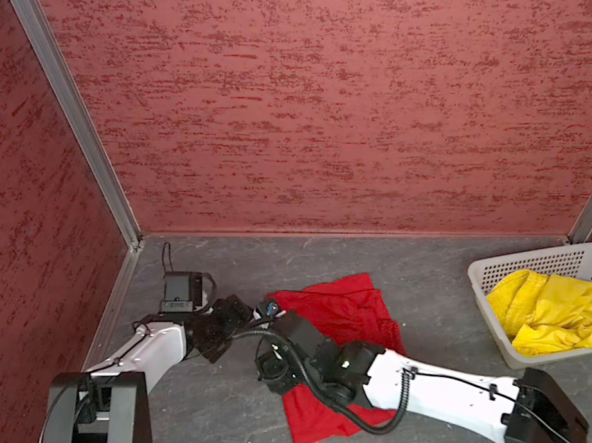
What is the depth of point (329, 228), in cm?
126.4
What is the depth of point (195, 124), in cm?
101.7
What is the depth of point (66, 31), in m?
0.872
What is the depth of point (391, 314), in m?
1.082
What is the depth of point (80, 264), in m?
1.030
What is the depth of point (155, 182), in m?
1.145
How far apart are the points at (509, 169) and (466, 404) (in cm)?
76.6
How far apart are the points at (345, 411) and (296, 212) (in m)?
0.733
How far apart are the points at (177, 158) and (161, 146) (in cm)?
4.5
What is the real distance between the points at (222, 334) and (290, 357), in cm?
26.1
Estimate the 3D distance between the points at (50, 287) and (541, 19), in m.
1.058
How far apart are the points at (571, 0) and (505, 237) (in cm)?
57.1
